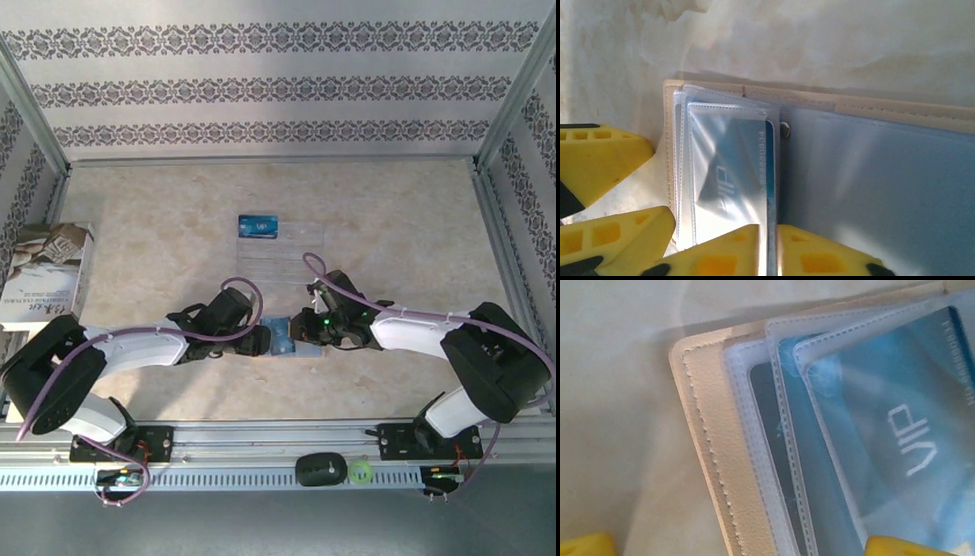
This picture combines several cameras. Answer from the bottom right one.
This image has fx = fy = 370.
**how do i move the hand so it points straight at the blue credit card at (911, 444), left/right and up/down
Tell me briefly.**
Translate 2 inches right and 1 inch up.

**Moving forward 2.3 inches along where it's aimed, does the hand stay short of the blue credit card at (911, 444)? Return a boolean.**
false

